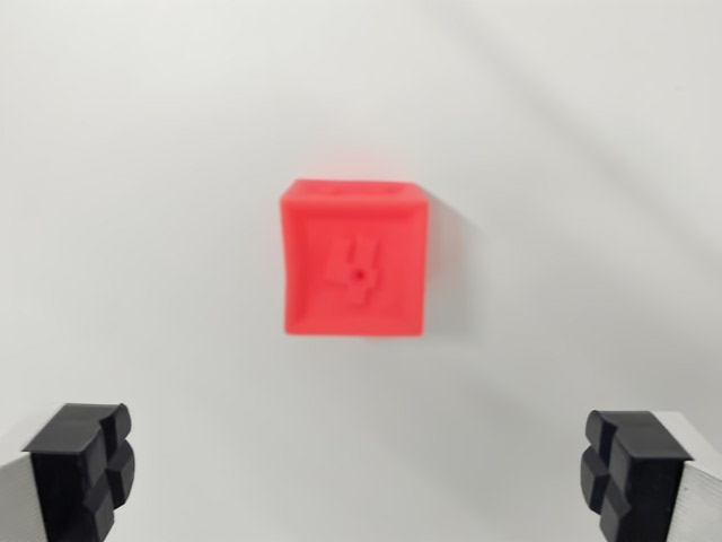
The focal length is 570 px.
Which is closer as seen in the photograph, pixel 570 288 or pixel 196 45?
pixel 196 45

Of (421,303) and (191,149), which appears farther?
(191,149)

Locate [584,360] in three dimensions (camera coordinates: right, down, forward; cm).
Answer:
(10.2, 4.2, 27.4)

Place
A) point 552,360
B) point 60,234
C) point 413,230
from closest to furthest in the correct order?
1. point 413,230
2. point 60,234
3. point 552,360

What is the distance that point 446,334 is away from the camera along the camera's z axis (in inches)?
10.60

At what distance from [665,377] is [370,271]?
6.46 inches

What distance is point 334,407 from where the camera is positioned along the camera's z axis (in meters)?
0.279

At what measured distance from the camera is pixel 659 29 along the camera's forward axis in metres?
0.233

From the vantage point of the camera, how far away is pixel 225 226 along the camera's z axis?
0.254 m

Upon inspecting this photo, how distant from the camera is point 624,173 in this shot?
0.249 m

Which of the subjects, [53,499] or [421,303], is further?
[421,303]

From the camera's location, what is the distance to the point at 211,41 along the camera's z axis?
0.762ft

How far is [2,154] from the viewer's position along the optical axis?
243mm

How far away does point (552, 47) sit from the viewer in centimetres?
23.5

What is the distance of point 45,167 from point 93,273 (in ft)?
0.161

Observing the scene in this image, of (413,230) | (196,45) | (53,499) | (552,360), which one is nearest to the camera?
(53,499)

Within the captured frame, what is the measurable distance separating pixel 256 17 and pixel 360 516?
0.240 m

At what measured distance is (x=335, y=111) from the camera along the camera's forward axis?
24.0 cm

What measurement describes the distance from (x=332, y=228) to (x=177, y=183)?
0.084 meters

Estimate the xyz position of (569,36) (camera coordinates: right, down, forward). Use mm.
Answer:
(81, -96, 233)

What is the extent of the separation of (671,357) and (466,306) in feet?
0.335

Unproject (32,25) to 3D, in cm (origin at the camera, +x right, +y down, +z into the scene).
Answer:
(-13.5, -9.9, 22.9)

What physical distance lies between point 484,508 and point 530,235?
14.4cm
